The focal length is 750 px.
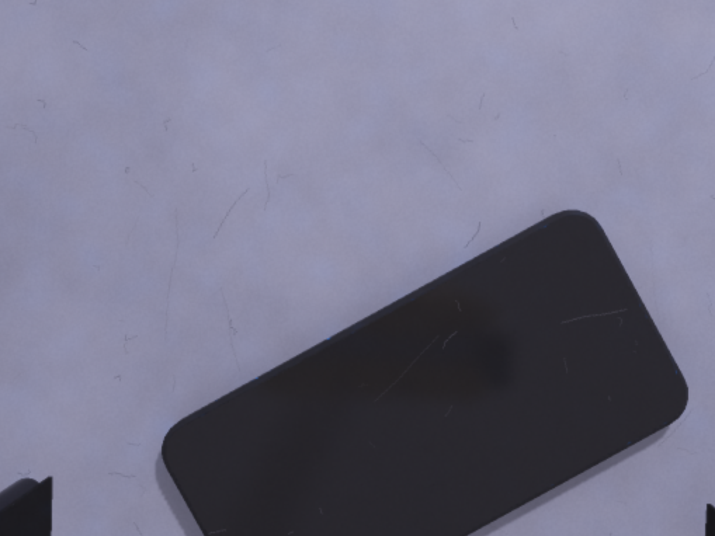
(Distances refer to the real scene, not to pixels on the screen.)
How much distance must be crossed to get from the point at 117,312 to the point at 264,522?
0.081m

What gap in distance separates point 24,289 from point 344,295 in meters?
0.103

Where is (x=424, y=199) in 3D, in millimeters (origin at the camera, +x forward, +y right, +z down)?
(238, 22, -22)

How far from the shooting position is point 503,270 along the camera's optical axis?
0.230 metres

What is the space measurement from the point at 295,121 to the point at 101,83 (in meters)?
0.063

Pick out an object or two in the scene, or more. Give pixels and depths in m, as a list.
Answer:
- phone [434, 409]: 0.232 m

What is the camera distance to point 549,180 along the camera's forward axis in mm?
237

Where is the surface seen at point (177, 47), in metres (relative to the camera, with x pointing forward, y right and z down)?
(0.239, -0.057, -0.070)

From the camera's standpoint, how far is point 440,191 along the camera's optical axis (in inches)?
9.37

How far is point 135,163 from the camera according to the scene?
24.0cm

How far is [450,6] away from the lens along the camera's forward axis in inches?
9.31

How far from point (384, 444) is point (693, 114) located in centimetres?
14.3

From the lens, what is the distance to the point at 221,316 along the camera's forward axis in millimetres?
241

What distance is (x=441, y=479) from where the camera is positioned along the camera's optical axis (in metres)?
0.232

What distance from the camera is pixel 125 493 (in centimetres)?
24.3
